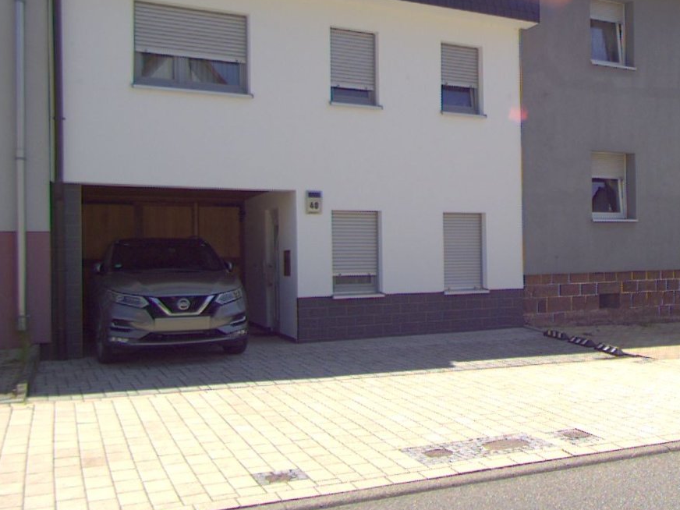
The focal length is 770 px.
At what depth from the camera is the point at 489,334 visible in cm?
1180

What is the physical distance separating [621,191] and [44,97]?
987 centimetres

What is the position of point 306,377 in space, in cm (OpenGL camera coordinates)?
(-34, -131, -885)

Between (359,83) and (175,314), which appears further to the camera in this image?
(359,83)

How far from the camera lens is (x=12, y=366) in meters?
8.98

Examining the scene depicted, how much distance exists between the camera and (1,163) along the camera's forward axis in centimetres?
1061

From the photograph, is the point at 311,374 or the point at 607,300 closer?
the point at 311,374

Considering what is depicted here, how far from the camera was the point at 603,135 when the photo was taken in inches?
543

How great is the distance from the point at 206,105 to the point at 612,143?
740 centimetres

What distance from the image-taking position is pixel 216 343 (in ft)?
37.5

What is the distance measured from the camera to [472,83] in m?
13.1

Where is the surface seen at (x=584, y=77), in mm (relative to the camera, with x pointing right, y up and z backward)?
(4513, 3174, -13651)

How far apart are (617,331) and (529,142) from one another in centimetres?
357

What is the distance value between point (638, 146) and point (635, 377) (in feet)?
23.4

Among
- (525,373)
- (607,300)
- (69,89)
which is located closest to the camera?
(525,373)

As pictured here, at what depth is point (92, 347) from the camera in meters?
10.6

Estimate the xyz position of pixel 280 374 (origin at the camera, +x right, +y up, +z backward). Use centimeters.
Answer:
(-63, -130, -898)

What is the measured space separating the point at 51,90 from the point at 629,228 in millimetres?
9886

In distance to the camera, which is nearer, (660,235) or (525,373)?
(525,373)

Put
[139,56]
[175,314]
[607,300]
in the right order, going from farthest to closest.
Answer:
[607,300] → [139,56] → [175,314]

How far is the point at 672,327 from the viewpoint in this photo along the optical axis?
498 inches

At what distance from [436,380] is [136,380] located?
3.18m

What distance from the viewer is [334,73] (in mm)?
12305
